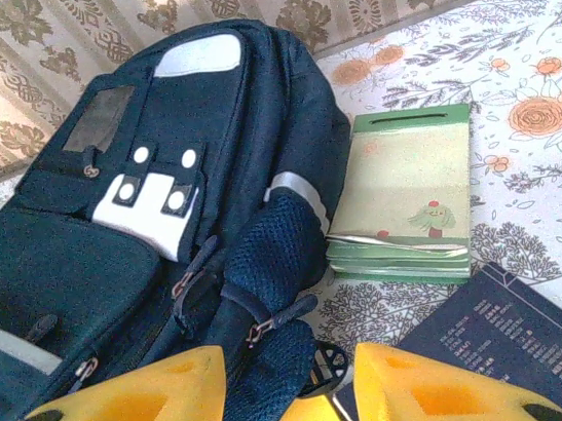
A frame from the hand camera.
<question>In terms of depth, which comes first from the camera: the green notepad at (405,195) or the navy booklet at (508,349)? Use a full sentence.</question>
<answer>In the comparison between the green notepad at (405,195) and the navy booklet at (508,349), the closer to the camera is the navy booklet.</answer>
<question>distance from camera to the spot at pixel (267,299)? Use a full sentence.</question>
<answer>Looking through the camera, the spot at pixel (267,299) is about 8.8 inches away.</answer>
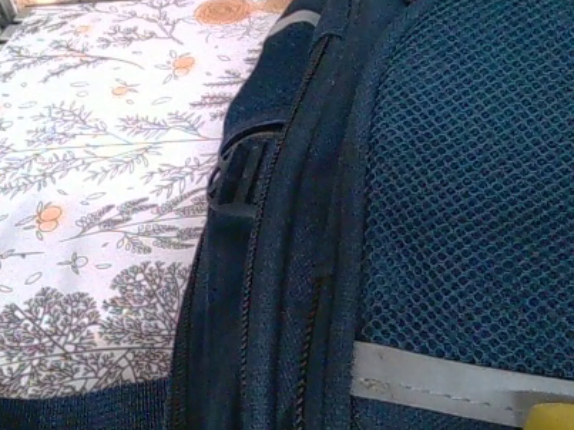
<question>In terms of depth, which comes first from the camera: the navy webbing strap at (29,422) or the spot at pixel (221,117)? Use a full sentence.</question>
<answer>In the comparison between the navy webbing strap at (29,422) and the spot at pixel (221,117), the closer to the camera is the navy webbing strap at (29,422).</answer>
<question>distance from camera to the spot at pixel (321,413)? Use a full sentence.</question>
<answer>Looking through the camera, the spot at pixel (321,413) is about 3.5 inches away.</answer>
